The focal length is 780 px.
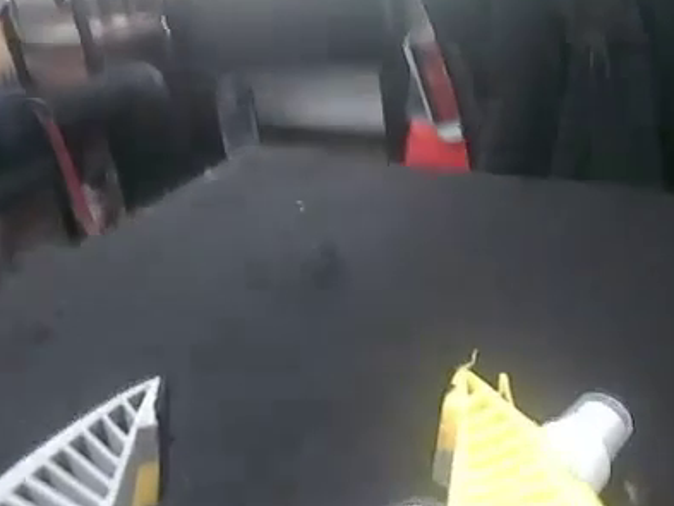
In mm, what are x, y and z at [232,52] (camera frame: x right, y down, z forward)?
(-388, -746, 2869)

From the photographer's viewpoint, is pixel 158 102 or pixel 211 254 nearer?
pixel 211 254

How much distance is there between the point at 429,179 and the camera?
48.9 cm

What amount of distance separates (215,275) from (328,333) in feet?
0.299

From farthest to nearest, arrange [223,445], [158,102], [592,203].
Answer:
1. [158,102]
2. [592,203]
3. [223,445]

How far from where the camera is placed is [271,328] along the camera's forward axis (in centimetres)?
35.5

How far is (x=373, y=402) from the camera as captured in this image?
11.81 inches

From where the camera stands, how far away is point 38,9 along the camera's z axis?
2566 millimetres

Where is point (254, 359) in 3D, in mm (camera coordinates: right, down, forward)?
(-36, 46, 334)

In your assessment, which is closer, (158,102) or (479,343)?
(479,343)

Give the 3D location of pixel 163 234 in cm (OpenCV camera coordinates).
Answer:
(-10.6, -1.2, 46.8)

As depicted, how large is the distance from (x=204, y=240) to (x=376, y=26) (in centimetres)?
235.4

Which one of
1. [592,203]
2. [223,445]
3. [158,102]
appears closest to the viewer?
[223,445]

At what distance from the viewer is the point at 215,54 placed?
9.439 ft

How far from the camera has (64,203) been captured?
227.3cm

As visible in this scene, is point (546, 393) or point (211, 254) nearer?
point (546, 393)

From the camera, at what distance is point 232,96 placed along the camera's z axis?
2798mm

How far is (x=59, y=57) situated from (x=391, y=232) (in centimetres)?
250.5

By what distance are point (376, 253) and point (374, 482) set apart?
168 millimetres

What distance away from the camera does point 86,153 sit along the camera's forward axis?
227.8 centimetres

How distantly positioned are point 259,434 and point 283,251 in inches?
6.04

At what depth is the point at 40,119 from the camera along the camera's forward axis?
215.0 cm

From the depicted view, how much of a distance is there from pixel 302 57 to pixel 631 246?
2.538 m
